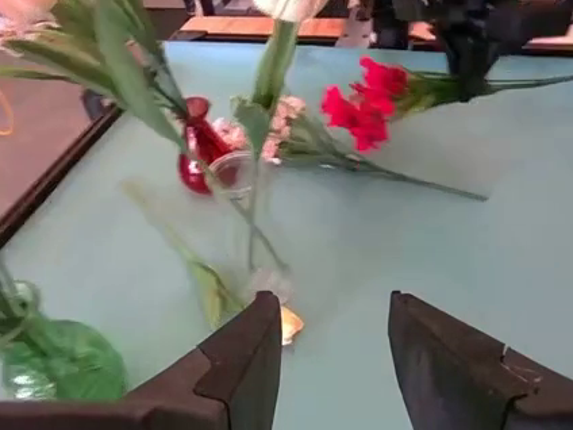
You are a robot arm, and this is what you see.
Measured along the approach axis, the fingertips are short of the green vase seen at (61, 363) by 14.8 centimetres.
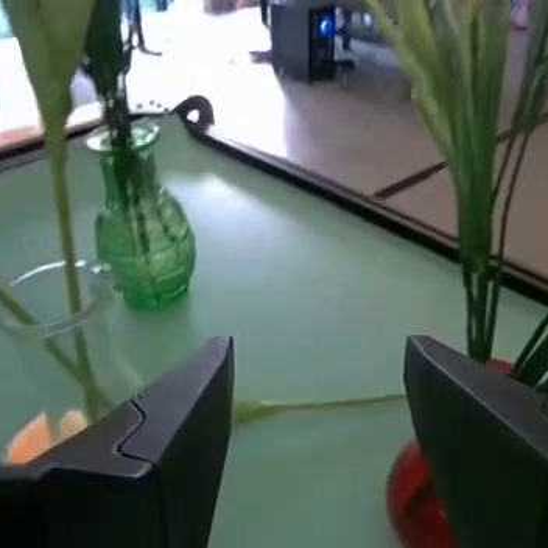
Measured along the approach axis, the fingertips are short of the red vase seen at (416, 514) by 8.3 centimetres.
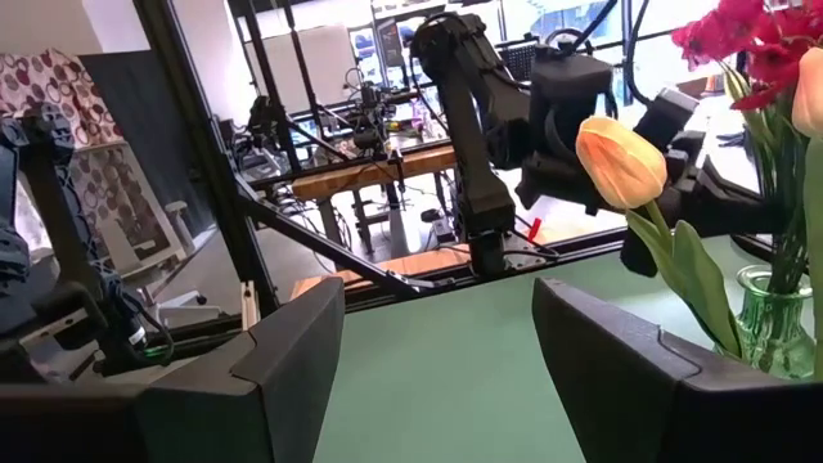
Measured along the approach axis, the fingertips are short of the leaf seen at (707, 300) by 7.7 centimetres.
